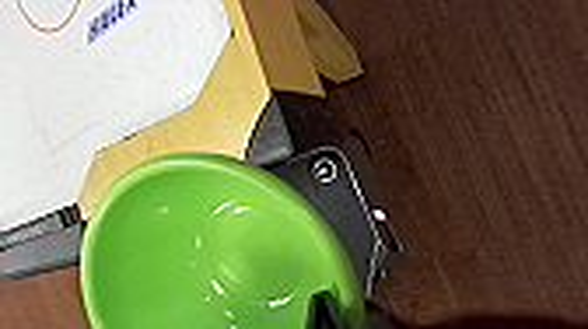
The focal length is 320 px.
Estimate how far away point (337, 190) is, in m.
0.746
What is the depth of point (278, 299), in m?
0.160
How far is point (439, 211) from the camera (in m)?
0.941
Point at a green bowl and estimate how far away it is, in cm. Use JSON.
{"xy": [211, 250], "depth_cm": 16.7}
